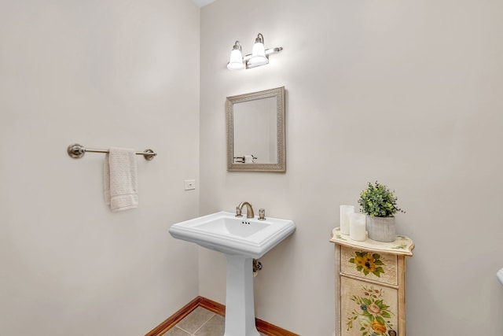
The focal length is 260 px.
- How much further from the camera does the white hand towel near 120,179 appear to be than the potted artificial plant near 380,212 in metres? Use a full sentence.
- How much farther the white hand towel near 120,179 is than the potted artificial plant near 380,212 from the camera: 0.28 m.
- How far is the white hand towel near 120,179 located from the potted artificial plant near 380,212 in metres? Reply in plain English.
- Straight-line distance, the white hand towel near 120,179 to the potted artificial plant near 380,212: 1.54 m.
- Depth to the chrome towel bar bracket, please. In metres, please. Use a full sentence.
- The camera depth at the chrome towel bar bracket is 1.51 m.
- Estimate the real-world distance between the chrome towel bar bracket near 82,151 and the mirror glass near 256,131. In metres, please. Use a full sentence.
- The mirror glass near 256,131 lies at a distance from the chrome towel bar bracket near 82,151 of about 1.15 m.
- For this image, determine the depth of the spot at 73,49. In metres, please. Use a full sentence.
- The z-distance from the camera to the spot at 73,49 is 1.50 m.
